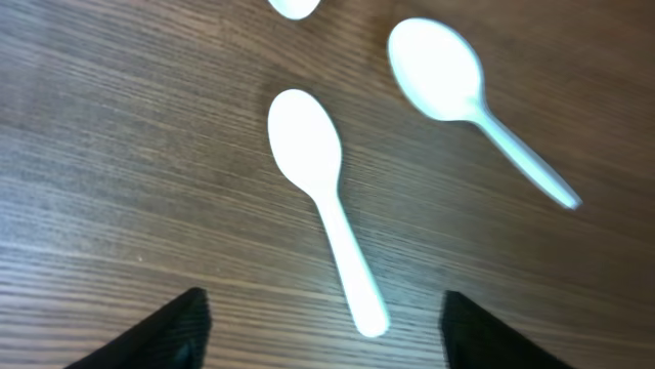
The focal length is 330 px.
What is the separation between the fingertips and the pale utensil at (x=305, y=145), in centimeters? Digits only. 8.9
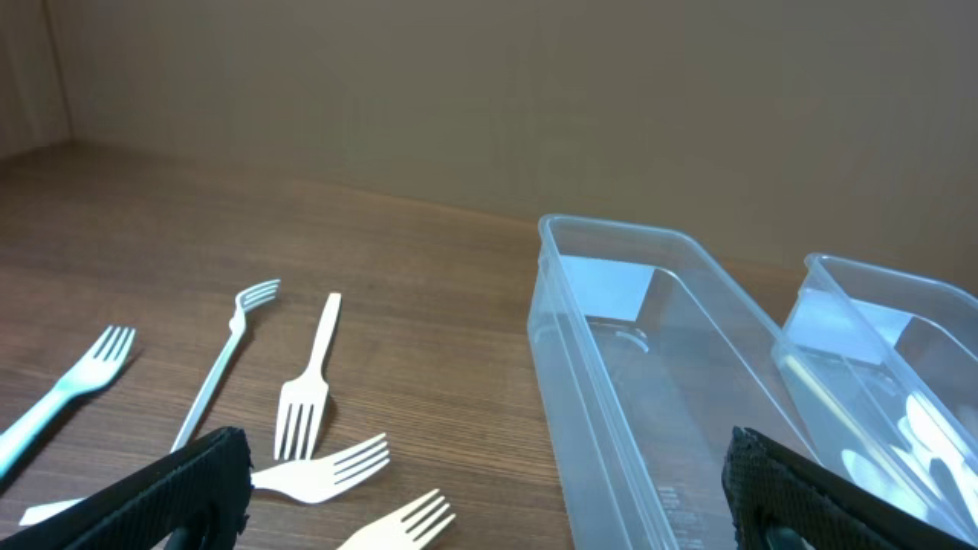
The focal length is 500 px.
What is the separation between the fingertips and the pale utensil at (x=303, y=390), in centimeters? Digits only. 25.4
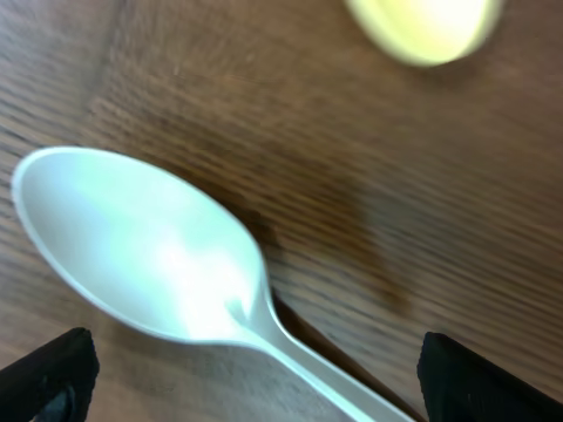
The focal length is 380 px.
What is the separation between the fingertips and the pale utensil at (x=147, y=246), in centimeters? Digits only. 3.7
